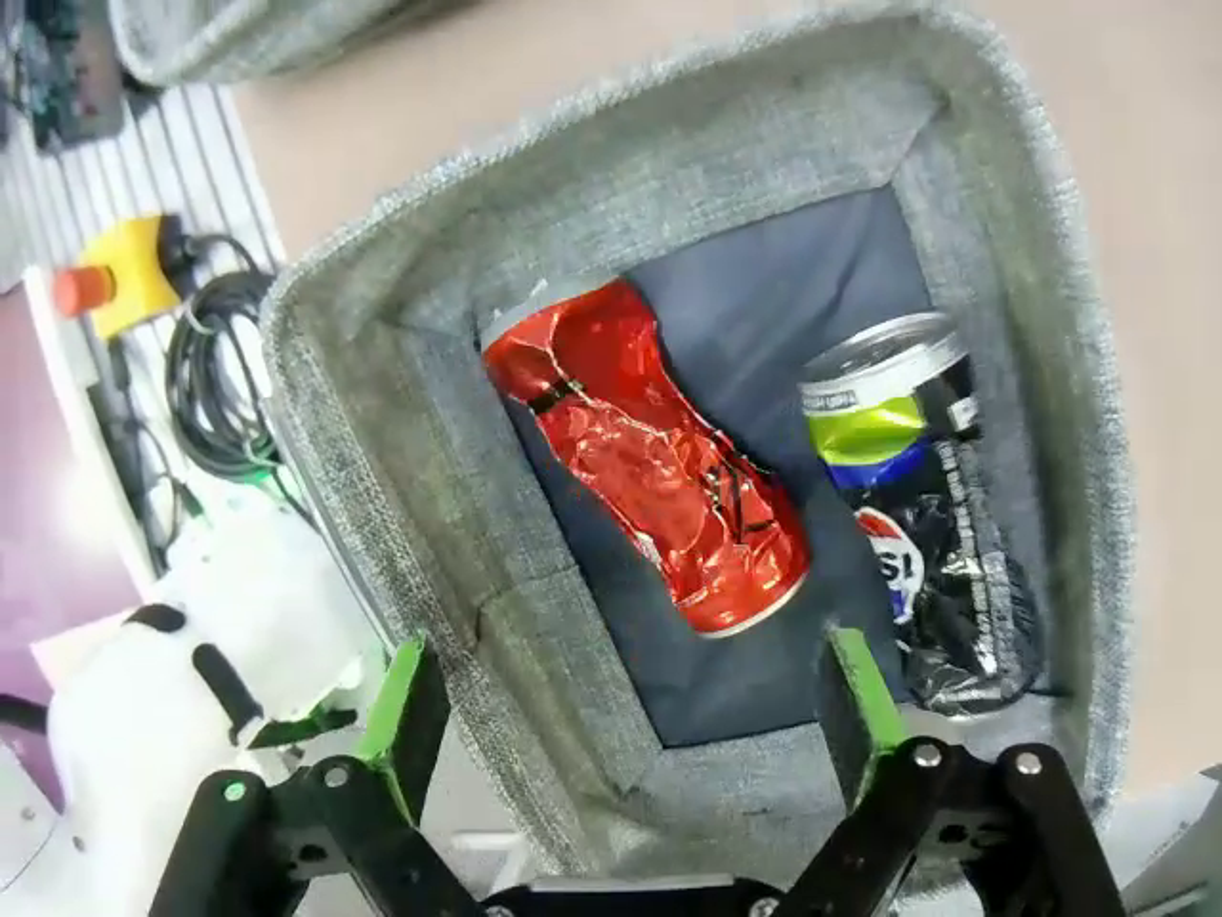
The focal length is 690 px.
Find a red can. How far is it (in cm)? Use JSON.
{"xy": [711, 516], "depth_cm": 21.2}
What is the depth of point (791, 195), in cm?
20.6
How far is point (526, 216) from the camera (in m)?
0.224
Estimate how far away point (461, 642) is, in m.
0.231
